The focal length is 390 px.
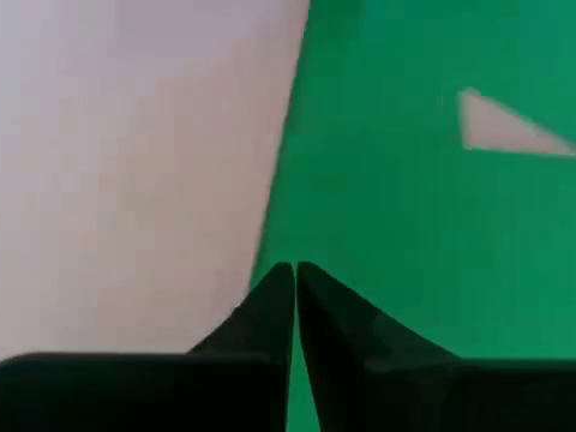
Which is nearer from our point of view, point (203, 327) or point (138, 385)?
point (138, 385)

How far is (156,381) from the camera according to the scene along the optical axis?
0.109 feet

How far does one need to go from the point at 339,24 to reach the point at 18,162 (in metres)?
0.116

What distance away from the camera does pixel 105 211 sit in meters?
0.122

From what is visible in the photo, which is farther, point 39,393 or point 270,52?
point 270,52

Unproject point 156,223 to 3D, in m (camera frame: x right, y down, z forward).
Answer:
(-0.042, 0.003, 0.122)

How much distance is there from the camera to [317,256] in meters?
0.123

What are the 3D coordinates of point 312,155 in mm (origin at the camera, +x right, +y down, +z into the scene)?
(8, -19, 126)

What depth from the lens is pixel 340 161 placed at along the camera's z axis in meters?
0.127

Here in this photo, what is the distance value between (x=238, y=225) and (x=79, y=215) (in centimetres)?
5.2

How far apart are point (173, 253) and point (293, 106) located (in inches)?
2.42

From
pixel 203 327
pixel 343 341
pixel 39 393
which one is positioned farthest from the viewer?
pixel 203 327

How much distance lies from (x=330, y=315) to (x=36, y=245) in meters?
0.102

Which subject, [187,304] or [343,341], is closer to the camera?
[343,341]

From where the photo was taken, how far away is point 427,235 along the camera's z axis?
126 millimetres

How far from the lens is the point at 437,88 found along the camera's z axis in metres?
0.129

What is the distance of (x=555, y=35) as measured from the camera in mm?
132

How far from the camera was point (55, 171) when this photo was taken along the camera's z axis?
12.2 centimetres

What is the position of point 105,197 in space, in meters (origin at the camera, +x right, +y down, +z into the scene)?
(-0.060, -0.006, 0.122)

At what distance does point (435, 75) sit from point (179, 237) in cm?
9.8

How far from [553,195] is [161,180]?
12.4cm

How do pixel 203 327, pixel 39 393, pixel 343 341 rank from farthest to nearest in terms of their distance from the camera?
pixel 203 327
pixel 343 341
pixel 39 393

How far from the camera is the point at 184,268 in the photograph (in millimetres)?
121
